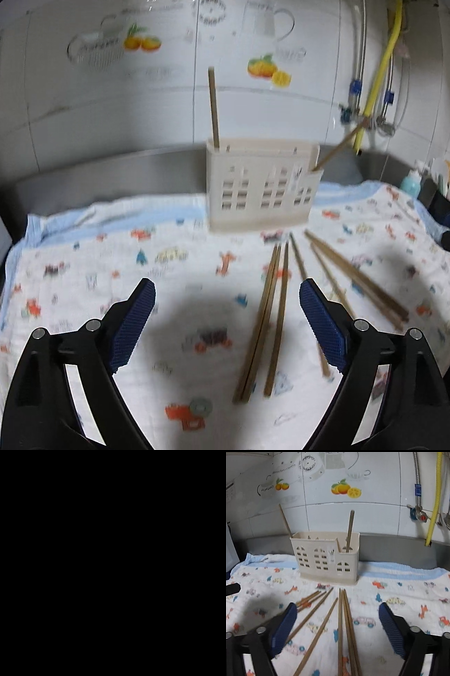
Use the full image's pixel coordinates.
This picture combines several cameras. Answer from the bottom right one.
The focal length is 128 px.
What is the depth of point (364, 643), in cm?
22.7
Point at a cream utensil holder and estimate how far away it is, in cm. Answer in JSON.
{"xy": [326, 559], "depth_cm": 34.4}
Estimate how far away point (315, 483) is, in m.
0.361
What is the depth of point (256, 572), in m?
0.467
